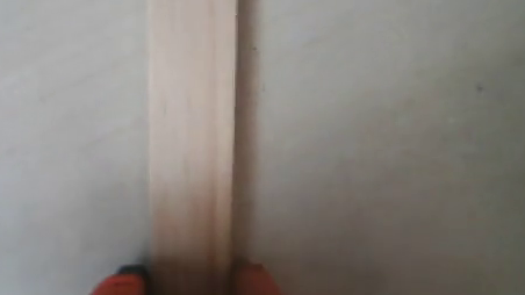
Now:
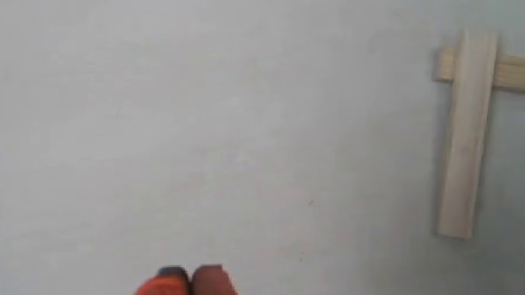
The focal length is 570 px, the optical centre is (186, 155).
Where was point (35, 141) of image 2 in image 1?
out of view
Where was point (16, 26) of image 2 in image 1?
out of view
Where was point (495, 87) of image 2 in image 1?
out of view
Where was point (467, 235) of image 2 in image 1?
out of view
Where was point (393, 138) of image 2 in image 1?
out of view
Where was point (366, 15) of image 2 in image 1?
out of view
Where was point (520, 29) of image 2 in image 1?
out of view
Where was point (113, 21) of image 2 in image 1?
out of view
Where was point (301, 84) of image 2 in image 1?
out of view
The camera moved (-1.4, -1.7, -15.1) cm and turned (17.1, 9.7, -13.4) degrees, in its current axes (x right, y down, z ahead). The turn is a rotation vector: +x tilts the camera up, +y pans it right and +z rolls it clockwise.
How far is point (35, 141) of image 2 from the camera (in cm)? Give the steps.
Match in image 1: out of view, so can't triangulate
Estimated depth ≈ 26.4 cm
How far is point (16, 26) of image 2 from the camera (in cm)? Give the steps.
Match in image 1: out of view, so can't triangulate
Estimated depth ≈ 27.0 cm
